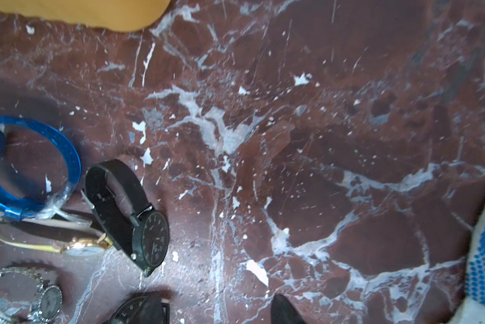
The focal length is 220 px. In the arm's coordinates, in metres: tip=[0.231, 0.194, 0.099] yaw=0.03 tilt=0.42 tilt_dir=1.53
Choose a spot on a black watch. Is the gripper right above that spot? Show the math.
Black watch: at (139, 235)
Spot straight below the gripper: (212, 237)
Gap right in the picture ≈ -0.054 m
Gap up in the picture ≈ 0.010 m
Picture right, in the arm's axes = (cos(yaw), sin(yaw)) = (cos(0.03), sin(0.03)) = (1.000, 0.030)
Picture up, in the arm's axes = (-sin(yaw), cos(yaw)) = (-0.030, 1.000)
Move = gap right × picture right + gap up × picture up = -0.054 × (1.000, 0.030) + 0.010 × (-0.030, 1.000) = (-0.054, 0.008) m
New position = tip + move = (0.231, 0.194) + (-0.054, 0.008) = (0.177, 0.202) m
Distance to move = √((-0.054)² + 0.008²) = 0.055 m
Lined up (within 0.02 m)? 0.055 ≥ 0.02, so no
